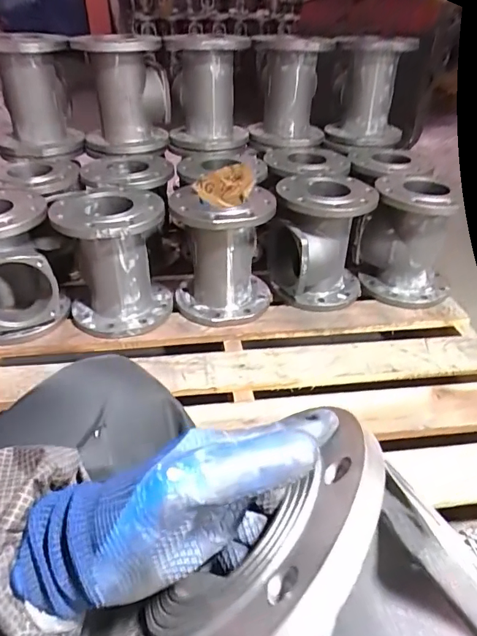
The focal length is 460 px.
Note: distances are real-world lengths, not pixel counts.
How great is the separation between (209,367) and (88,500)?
2.227 ft

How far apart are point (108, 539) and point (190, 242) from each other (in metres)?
0.892

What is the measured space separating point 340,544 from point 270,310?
83.3 cm

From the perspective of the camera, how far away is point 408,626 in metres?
0.237

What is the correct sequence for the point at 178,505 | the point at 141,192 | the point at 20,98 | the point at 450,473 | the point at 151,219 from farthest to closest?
the point at 20,98 > the point at 141,192 > the point at 151,219 > the point at 450,473 > the point at 178,505

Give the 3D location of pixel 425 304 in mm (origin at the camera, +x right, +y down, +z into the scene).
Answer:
(422, -30, 1048)

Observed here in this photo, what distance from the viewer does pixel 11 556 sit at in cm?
21.7

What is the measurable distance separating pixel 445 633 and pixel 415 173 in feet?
3.283

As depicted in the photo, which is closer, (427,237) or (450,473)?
(450,473)

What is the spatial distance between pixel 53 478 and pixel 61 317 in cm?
81.2

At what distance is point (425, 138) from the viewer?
2.483 m

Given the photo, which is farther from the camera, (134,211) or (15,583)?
(134,211)

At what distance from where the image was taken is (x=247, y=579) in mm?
245

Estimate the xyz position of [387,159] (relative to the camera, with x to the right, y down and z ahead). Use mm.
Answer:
(361, -386, 1126)

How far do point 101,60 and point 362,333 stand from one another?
2.839 ft

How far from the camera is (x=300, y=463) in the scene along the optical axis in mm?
220

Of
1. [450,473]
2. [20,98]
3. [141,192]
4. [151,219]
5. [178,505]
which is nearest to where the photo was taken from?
[178,505]

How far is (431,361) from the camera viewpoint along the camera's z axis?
89.9 centimetres

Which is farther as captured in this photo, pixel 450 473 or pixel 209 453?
pixel 450 473

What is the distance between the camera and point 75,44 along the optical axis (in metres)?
1.066

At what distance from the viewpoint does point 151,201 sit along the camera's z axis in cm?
92.9

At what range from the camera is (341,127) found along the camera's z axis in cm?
125.1

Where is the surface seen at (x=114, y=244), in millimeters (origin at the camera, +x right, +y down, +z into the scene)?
(-231, -138, 868)
